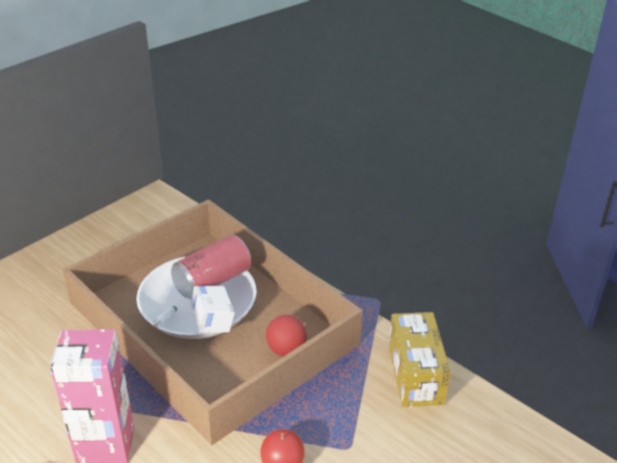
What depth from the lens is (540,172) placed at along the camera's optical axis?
9.860 feet

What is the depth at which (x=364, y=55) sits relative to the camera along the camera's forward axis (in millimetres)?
3785

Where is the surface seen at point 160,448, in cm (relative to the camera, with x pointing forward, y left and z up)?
(113.2, 20.9, -30.6)

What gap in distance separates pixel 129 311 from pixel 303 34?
2.860 meters

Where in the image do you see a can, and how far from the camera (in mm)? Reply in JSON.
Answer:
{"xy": [211, 265], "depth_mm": 1283}

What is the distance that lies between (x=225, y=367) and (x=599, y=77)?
1.479 m

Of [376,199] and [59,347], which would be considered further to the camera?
[376,199]

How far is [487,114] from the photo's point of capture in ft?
10.994

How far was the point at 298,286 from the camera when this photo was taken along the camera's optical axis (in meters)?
1.354

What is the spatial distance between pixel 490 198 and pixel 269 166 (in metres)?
0.822

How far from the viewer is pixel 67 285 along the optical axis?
4.384ft

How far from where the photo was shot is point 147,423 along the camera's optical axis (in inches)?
45.87

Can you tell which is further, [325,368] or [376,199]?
[376,199]

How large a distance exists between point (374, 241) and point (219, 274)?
1.416 meters

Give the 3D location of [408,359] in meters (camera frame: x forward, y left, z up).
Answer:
(1.173, -0.146, -0.187)

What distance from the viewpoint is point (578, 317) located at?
2.382 m

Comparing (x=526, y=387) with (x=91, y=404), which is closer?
(x=91, y=404)

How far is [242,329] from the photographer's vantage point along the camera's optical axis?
131.7 cm
